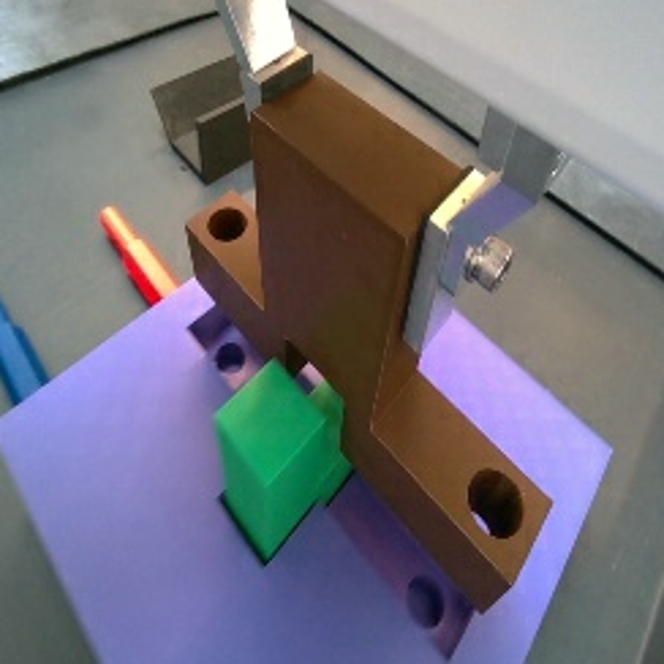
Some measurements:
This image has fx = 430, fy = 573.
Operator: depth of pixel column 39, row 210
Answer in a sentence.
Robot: Seen from the camera, pixel column 39, row 210 lies at a depth of 14.1in.
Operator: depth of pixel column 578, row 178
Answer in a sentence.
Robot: Seen from the camera, pixel column 578, row 178 lies at a depth of 16.9in.
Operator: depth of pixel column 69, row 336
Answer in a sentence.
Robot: Seen from the camera, pixel column 69, row 336 lies at a depth of 11.7in.
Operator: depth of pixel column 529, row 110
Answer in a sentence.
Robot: Seen from the camera, pixel column 529, row 110 lies at a depth of 2.6in.
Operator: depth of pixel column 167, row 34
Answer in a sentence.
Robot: Seen from the camera, pixel column 167, row 34 lies at a depth of 21.2in.
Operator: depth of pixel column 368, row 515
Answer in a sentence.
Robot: Seen from the camera, pixel column 368, row 515 lies at a depth of 8.8in.
